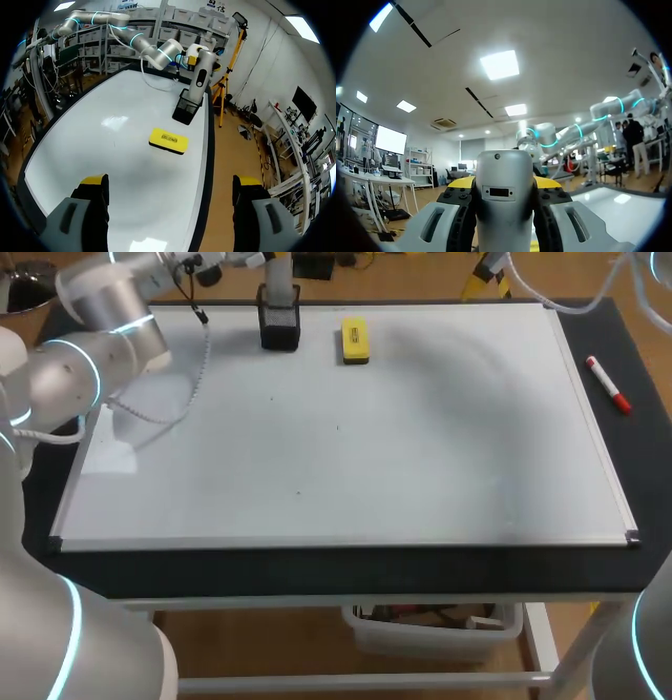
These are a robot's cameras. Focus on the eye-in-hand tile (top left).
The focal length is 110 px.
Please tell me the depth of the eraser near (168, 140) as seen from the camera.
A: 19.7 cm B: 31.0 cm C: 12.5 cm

B

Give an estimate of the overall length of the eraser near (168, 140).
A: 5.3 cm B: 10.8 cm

B

